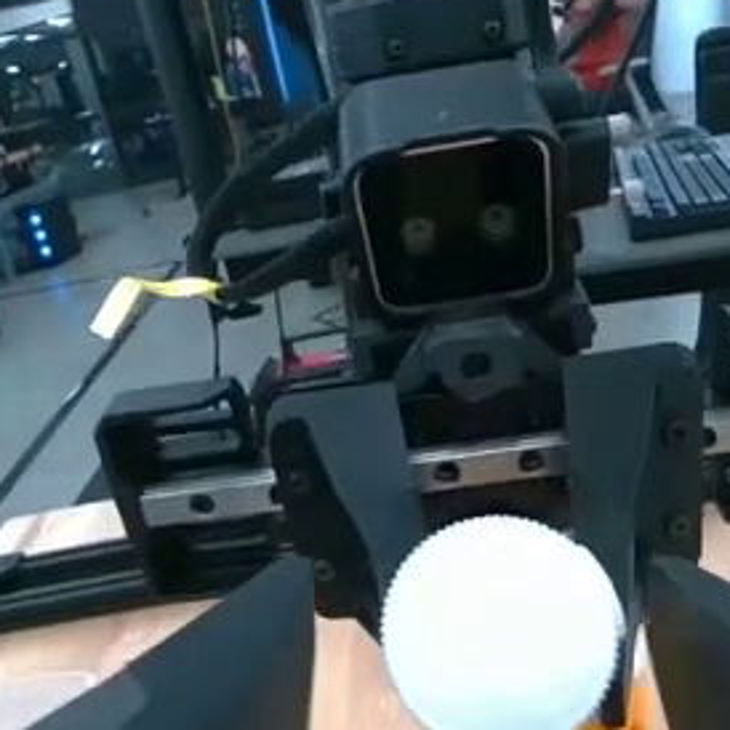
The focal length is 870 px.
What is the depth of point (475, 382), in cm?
20.4
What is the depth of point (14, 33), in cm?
482.4
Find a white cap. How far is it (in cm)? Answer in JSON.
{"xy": [502, 611], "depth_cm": 9.4}
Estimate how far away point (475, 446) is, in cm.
20.5
